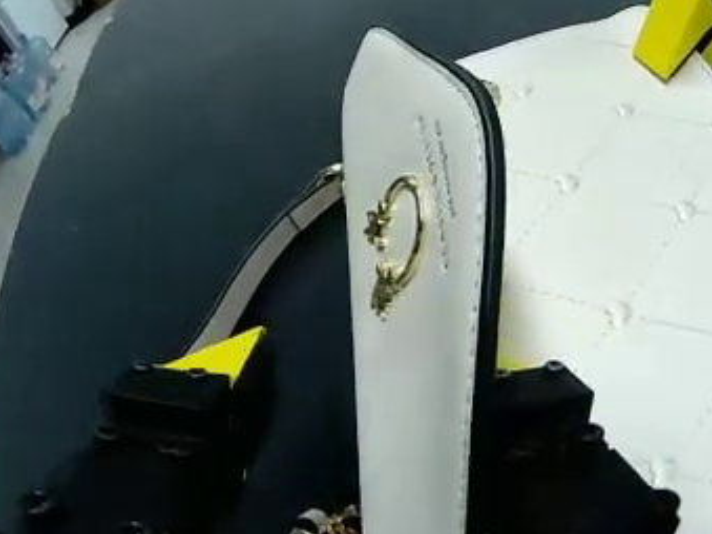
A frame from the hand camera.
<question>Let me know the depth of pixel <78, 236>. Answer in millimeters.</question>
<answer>287 millimeters</answer>
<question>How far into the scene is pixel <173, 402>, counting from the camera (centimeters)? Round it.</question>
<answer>8 centimeters</answer>
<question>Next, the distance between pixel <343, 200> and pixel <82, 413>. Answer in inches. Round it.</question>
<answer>7 inches</answer>
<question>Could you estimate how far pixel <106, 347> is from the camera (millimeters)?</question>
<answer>225 millimeters</answer>
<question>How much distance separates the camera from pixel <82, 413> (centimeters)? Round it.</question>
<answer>21 centimeters</answer>
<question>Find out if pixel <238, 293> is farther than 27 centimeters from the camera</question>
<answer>No</answer>
